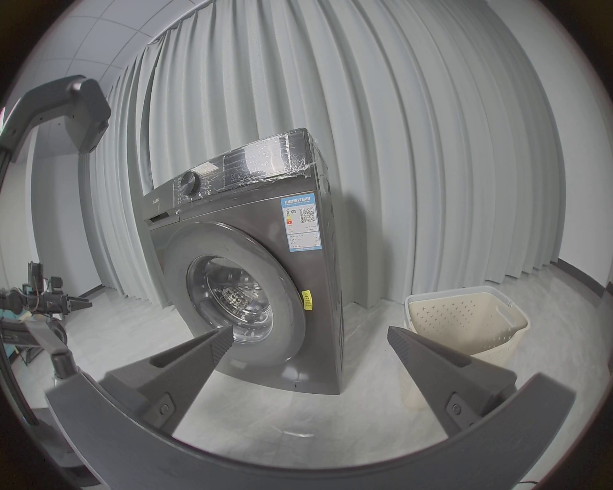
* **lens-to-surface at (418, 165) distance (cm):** 70.8
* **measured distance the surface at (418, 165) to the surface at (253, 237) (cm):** 87.3
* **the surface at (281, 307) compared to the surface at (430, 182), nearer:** surface at (281, 307)
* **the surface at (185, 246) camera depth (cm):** 39.9
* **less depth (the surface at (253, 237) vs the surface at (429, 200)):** surface at (253, 237)
